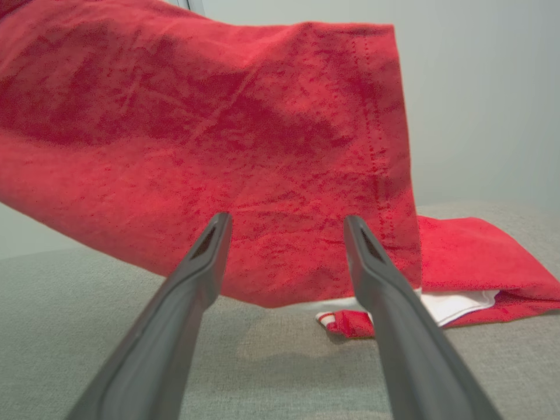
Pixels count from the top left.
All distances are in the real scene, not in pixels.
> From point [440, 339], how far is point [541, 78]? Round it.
They're about 80 cm apart.
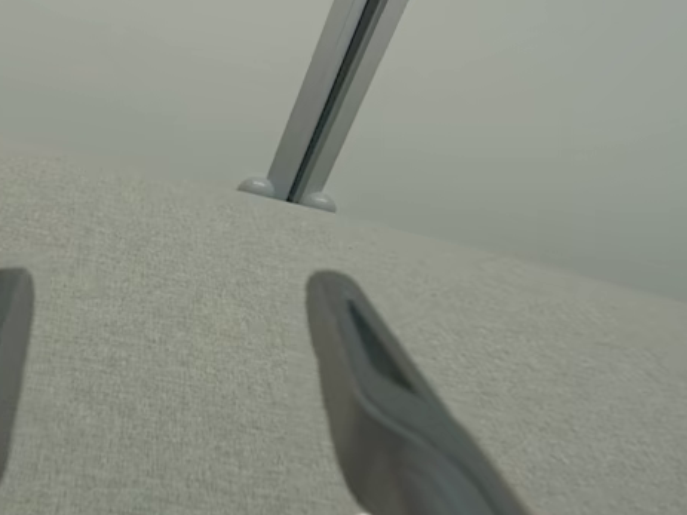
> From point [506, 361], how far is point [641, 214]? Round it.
They're about 57 cm apart.
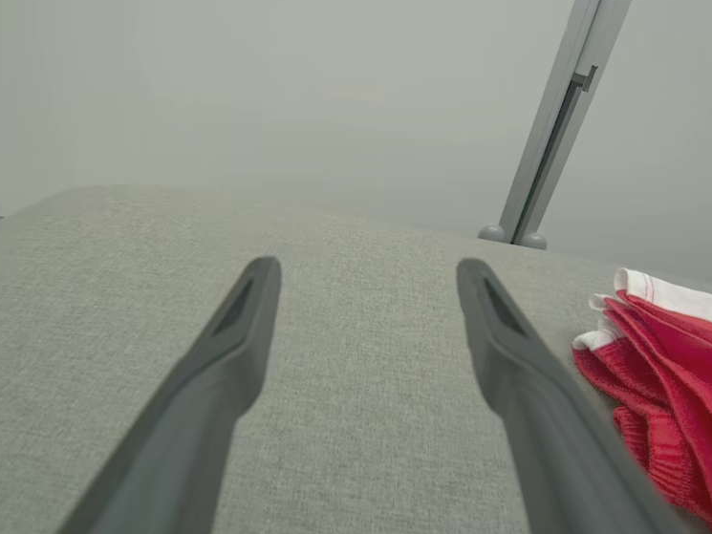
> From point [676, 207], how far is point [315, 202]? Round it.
They're about 57 cm apart.
